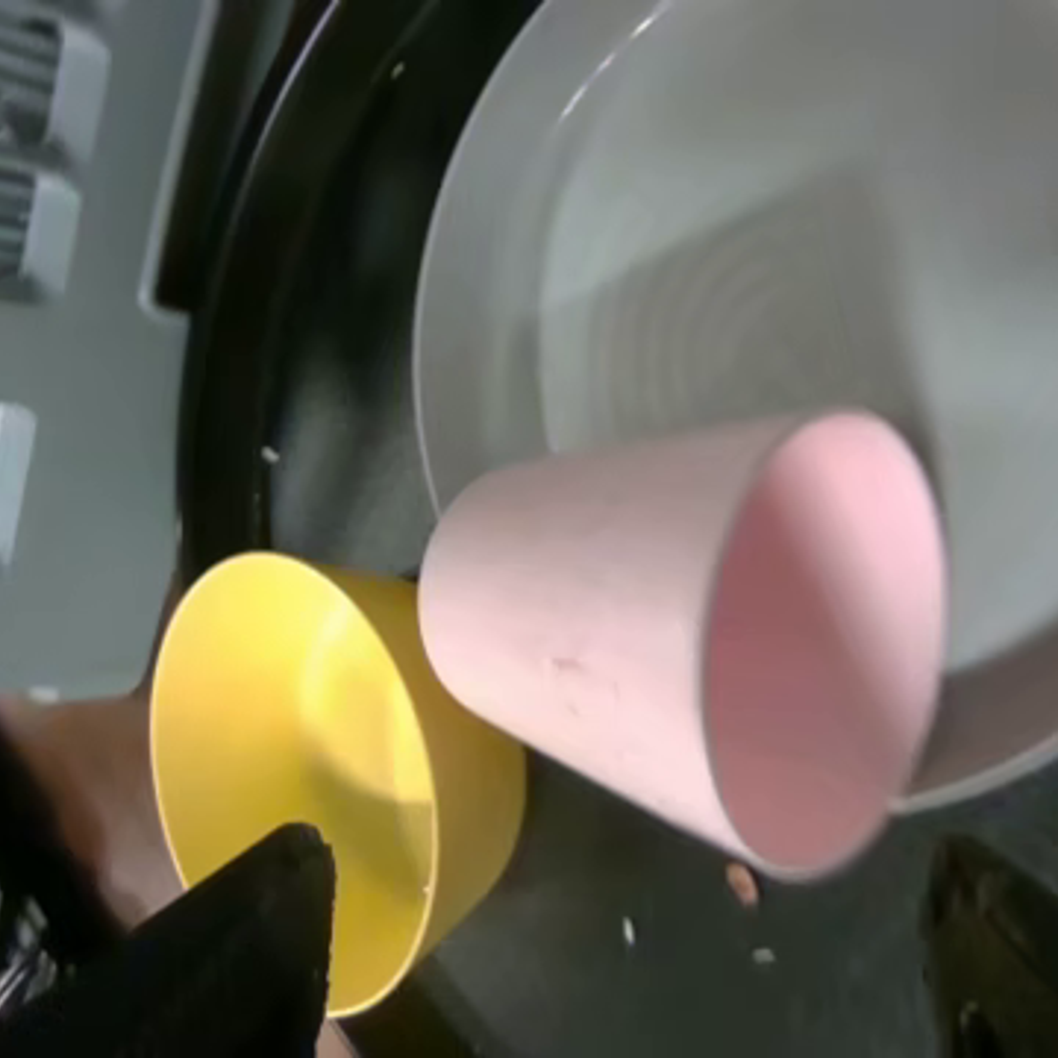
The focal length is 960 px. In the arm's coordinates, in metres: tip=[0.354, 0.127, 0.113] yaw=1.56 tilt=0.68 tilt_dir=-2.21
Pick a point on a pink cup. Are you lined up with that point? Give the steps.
Pink cup: at (689, 648)
Where the gripper would land if lowered vertically: (935, 684)
Gap right in the image ≈ -0.014 m
Gap up in the image ≈ 0.016 m
Image right, in the arm's axes = (cos(yaw), sin(yaw)) = (cos(1.56), sin(1.56)) = (0.011, 1.000)
Image up, in the arm's axes = (-sin(yaw), cos(yaw)) = (-1.000, 0.011)
Move = gap right * image right + gap up * image up = -0.014 * (0.011, 1.000) + 0.016 * (-1.000, 0.011) = (-0.016, -0.014) m
New position = tip + move = (0.354, 0.127) + (-0.016, -0.014) = (0.338, 0.113) m
Distance to move = sqrt((-0.016)^2 + (-0.014)^2) = 0.021 m
Lined up (within 0.02 m)? 0.021 >= 0.02, so no
